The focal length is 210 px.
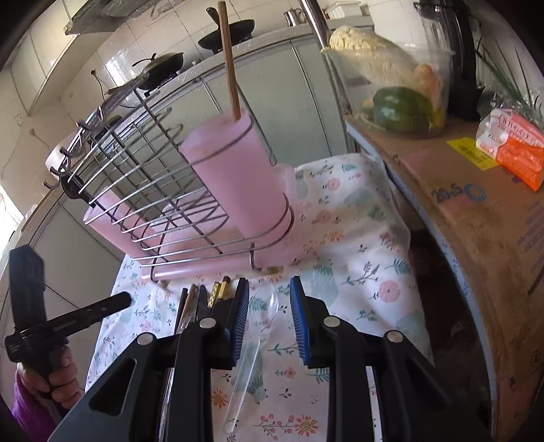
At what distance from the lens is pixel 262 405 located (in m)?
0.14

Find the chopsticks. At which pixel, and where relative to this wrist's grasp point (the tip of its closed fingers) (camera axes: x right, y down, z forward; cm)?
(190,306), offset (-10.6, 6.0, 11.7)

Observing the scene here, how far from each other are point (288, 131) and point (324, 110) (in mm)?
194

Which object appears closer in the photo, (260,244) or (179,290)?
(260,244)

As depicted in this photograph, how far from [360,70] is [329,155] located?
0.73 meters

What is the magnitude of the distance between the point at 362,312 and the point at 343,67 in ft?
1.30

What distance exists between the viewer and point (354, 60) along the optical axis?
25.2 cm

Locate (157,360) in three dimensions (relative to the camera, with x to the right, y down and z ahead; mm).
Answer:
(-44, 50, 61)

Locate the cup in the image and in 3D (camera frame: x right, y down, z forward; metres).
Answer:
(237, 177), at (-0.025, -0.041, 0.154)

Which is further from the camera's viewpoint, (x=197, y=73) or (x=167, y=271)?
(x=197, y=73)

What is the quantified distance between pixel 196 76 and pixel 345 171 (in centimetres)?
77.6

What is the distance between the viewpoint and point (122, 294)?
0.19m

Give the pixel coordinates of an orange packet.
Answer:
(513, 149)

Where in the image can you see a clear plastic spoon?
(253,343)

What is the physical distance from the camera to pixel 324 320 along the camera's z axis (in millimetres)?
79

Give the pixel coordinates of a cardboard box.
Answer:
[476, 217]

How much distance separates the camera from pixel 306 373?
154 millimetres

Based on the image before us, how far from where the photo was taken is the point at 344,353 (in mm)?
60

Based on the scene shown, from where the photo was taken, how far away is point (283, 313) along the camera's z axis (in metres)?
0.21

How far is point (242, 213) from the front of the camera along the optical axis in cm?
18.7

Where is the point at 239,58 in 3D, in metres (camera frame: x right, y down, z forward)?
(-0.124, -0.686, 0.611)
